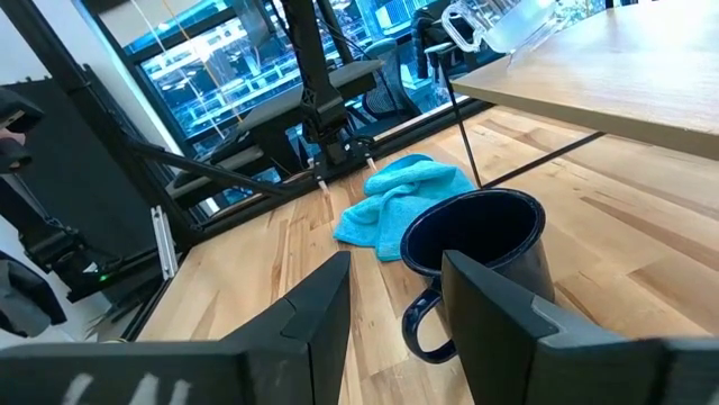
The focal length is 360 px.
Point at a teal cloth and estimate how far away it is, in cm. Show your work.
Location: (418, 181)
Opposite edges: (355, 244), (442, 163)
Size in the image = sqrt((442 - 355)^2 + (244 - 163)^2) = 119 px
Real size ≈ 16.4 cm
Distance from the camera = focal length * real size / size in the image = 360 * 16.4 / 119 = 49.6 cm
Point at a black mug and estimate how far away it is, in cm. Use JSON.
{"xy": [485, 224], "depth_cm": 30.1}
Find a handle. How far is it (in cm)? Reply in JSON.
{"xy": [428, 299], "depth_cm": 24.7}
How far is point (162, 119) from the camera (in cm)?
351.2
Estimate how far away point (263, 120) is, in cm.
105.2
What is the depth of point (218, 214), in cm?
83.1
